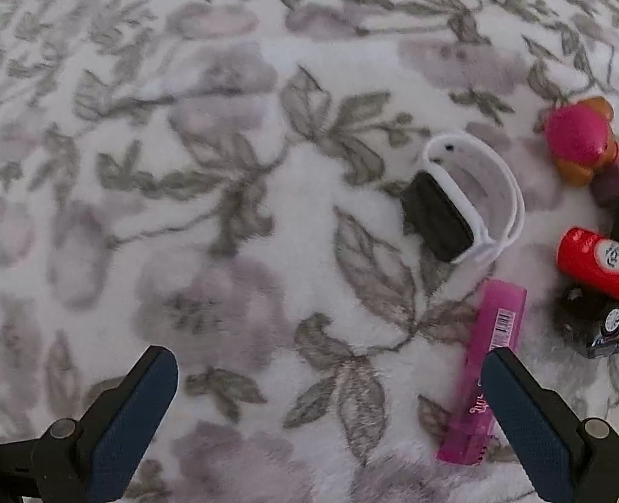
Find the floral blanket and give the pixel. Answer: (220,205)
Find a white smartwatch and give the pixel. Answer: (467,208)
